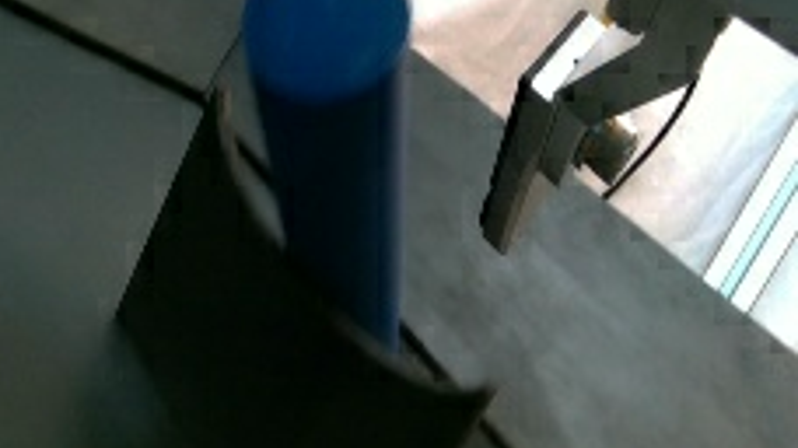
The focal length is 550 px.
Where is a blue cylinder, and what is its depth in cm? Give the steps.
Position in the image: (327, 33)
Endpoints: (267, 145), (400, 149)
Size in the image = √((400 - 267)² + (149 - 145)²) = 133 px
Physical size ≈ 3.3 cm
Distance from the camera = focal length · physical size / size in the image = 550 · 3.3 / 133 = 13.6 cm
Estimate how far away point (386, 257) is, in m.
0.17
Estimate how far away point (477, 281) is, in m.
0.41
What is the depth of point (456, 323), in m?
0.39
